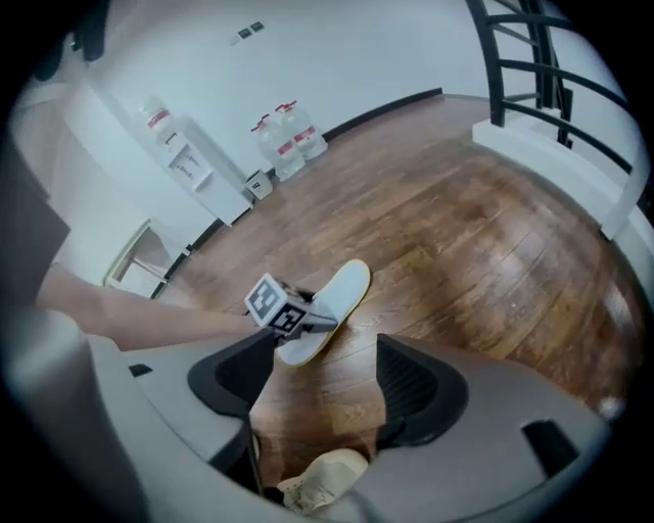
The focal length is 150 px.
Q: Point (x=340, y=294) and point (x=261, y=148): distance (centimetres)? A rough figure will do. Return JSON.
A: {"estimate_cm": 145}
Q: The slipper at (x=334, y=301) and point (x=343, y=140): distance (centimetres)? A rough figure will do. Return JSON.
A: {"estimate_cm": 153}
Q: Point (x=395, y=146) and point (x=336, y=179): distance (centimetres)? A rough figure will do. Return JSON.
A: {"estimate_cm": 43}
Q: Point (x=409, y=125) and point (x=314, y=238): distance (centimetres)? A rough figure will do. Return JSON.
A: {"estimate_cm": 121}
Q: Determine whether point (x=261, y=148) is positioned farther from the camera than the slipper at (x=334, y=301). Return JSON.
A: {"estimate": true}
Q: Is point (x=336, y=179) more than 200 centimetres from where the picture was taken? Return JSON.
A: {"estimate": false}
